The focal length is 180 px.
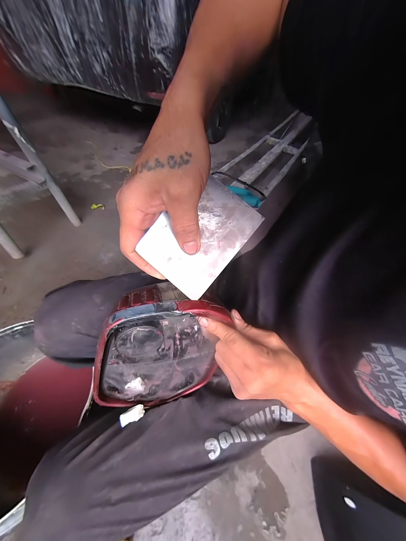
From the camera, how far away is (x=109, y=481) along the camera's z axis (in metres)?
0.208

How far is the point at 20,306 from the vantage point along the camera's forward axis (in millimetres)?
793

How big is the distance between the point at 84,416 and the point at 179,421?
17.4cm

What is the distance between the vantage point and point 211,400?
0.946 feet

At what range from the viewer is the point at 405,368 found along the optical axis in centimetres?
14.4

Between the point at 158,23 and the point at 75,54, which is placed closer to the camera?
the point at 158,23

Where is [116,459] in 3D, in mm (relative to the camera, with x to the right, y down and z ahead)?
(-109, 236, 221)

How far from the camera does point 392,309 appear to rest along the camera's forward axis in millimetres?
143

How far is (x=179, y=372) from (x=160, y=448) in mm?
91

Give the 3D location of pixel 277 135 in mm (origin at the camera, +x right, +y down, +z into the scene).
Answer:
(577, -1055, 1378)

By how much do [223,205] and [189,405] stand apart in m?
0.298

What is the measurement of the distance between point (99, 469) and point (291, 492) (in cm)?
64.2

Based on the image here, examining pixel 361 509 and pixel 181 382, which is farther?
pixel 361 509

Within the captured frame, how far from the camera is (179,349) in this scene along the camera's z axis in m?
0.241

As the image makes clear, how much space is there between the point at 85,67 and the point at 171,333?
69.05 inches

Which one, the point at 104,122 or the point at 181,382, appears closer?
the point at 181,382

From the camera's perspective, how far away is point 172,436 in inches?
9.64

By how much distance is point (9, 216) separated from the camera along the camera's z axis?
110.5 centimetres

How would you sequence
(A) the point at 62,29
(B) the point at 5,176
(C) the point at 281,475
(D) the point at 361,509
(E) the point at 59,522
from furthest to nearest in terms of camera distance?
(B) the point at 5,176
(A) the point at 62,29
(C) the point at 281,475
(D) the point at 361,509
(E) the point at 59,522

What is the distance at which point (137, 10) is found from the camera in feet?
3.002

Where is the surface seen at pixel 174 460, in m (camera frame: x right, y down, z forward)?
(-0.037, 0.248, 0.231)

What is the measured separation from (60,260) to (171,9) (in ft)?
4.329

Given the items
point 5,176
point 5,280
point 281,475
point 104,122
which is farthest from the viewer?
point 104,122
